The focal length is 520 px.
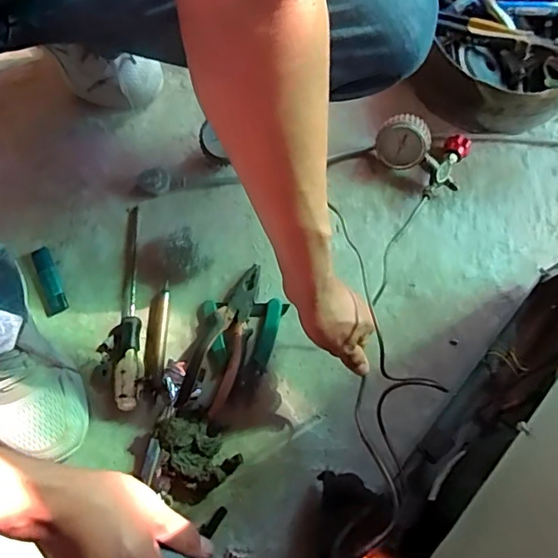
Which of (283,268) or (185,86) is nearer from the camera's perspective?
(283,268)

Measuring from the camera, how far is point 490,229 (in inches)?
27.85

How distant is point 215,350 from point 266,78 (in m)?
0.346

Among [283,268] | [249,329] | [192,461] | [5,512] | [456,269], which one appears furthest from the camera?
[456,269]

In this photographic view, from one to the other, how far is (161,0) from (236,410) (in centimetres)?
42.4

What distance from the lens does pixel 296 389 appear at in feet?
2.028

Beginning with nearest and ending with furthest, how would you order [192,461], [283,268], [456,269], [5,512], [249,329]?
[5,512], [283,268], [192,461], [249,329], [456,269]

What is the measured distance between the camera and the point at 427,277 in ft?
2.202

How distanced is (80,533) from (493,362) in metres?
0.495

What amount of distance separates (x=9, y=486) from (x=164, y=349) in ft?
0.992

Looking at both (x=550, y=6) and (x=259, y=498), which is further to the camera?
(x=550, y=6)

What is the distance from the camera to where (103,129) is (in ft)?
2.313

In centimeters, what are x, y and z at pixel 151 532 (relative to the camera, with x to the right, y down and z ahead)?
(-8.9, 17.7, 35.2)

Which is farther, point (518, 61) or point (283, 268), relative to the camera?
point (518, 61)

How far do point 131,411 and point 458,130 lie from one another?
0.571 m

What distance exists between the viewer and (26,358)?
52.8cm

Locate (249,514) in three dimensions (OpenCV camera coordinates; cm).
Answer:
(-3.4, 26.4, 57.6)

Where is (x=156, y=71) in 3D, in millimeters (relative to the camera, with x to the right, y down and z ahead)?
(-166, -280, 699)

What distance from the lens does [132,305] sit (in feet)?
2.034

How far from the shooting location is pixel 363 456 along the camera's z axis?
0.599 meters

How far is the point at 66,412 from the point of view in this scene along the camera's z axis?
54.6 centimetres

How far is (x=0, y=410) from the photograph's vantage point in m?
0.542

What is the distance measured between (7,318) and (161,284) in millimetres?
211
